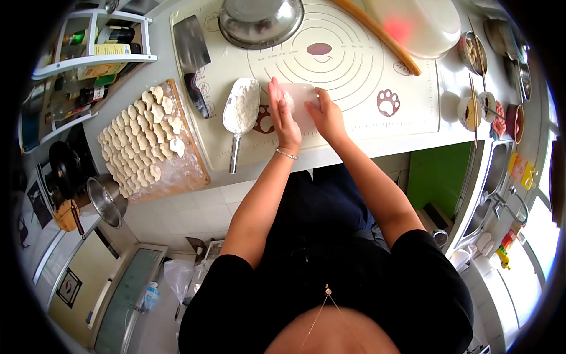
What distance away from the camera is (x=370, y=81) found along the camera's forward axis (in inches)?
14.10

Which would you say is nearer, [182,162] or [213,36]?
[213,36]

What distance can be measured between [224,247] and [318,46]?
463mm

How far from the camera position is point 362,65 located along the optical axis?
0.339 meters

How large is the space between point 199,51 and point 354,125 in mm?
545

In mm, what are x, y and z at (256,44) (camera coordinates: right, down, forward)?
(-72, -305, 316)

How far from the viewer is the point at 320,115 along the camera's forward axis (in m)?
0.345

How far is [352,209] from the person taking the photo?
1.318 feet

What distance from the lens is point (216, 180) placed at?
0.492m

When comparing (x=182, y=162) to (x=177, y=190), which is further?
(x=177, y=190)

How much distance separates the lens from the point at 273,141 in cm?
44.3

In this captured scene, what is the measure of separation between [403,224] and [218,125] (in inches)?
17.99

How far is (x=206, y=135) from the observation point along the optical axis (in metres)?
0.429

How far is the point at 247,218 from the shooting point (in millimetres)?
335

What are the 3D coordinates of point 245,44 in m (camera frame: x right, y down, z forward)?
(-0.097, -0.309, 0.315)

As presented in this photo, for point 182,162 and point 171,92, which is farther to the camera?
point 182,162

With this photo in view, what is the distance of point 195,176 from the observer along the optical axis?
462 mm

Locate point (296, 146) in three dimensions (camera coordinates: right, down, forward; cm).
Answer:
(1.7, -7.2, 37.0)

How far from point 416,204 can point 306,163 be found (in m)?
1.078

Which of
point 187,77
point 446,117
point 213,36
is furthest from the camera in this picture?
point 446,117

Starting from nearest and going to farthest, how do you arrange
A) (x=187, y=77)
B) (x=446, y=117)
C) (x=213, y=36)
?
1. (x=213, y=36)
2. (x=187, y=77)
3. (x=446, y=117)

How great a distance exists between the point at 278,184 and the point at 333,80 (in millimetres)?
270

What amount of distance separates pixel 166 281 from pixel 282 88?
1701 mm
